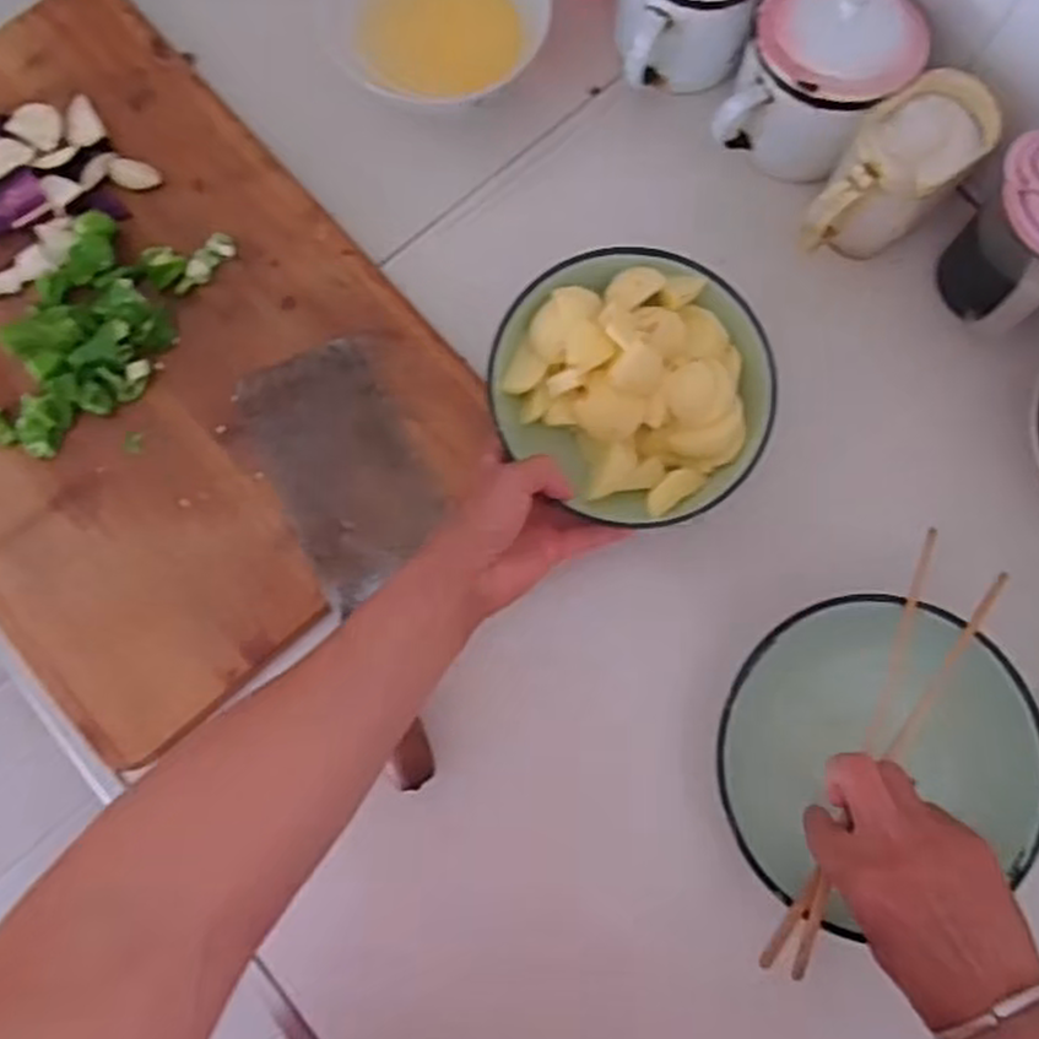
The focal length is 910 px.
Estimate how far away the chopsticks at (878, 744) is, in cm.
49.6
